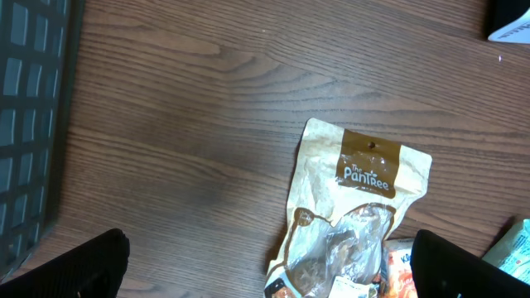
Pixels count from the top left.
the beige snack pouch @ (361, 176) approach depth from the gripper tips	17.6 centimeters
the beige snack pouch @ (361, 176) left/right from fingers	right 10.2 centimeters
